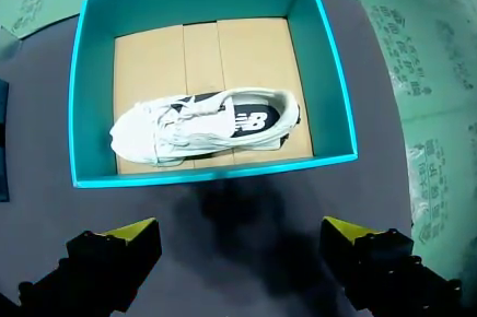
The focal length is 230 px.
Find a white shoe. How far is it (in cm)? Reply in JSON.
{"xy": [201, 127], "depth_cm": 29.3}
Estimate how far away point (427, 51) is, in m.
1.411
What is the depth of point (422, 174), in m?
1.254
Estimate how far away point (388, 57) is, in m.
1.344
